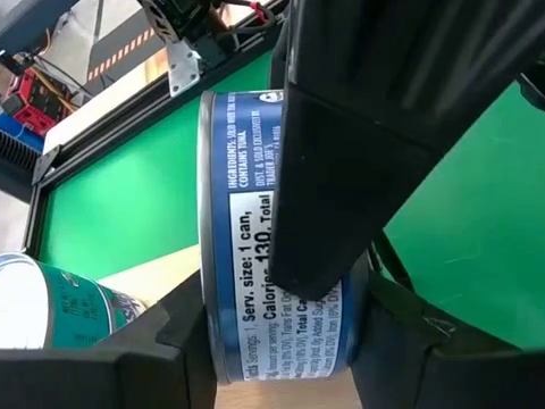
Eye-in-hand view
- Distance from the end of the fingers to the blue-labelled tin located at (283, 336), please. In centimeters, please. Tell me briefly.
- Right now, the blue-labelled tin located at (283, 336) is 3.2 cm from the gripper tips.
